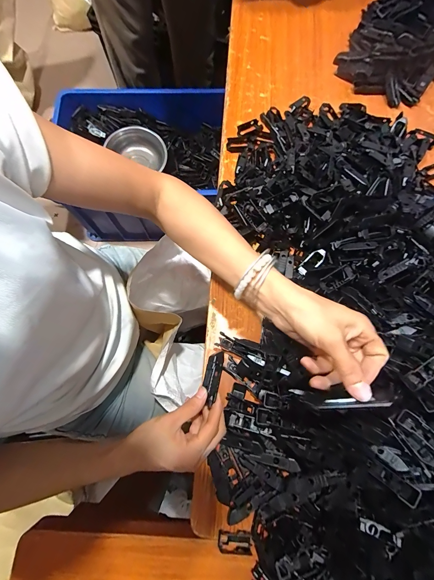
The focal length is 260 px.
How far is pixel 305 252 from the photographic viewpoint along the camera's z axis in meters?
0.406

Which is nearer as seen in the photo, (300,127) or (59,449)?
(59,449)

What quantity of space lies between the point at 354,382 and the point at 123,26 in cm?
108.4

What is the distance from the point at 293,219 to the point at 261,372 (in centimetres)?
22.9

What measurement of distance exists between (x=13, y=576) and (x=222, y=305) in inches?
15.52

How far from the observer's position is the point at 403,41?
51.6 cm

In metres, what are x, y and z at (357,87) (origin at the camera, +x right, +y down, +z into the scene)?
(0.277, -0.398, 0.514)

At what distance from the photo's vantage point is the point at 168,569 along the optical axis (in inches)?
12.18

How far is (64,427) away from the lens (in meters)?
0.418

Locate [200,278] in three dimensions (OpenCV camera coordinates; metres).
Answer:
(-0.030, -0.023, 0.510)

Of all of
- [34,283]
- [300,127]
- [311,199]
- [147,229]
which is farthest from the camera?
[147,229]

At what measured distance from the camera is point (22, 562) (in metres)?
0.301

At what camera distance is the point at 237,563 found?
311 millimetres

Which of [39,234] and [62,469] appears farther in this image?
[62,469]

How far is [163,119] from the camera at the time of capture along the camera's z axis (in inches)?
38.15

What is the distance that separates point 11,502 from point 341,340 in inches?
15.27

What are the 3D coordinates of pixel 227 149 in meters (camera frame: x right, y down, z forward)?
(0.021, -0.255, 0.477)

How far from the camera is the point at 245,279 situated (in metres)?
0.278

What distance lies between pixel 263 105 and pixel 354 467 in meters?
0.597

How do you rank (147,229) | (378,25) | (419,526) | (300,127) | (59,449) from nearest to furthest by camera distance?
(419,526), (59,449), (300,127), (378,25), (147,229)

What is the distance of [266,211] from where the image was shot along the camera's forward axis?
388mm

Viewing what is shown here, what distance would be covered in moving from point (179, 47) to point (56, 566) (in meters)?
1.329

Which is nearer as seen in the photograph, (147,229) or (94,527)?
(94,527)
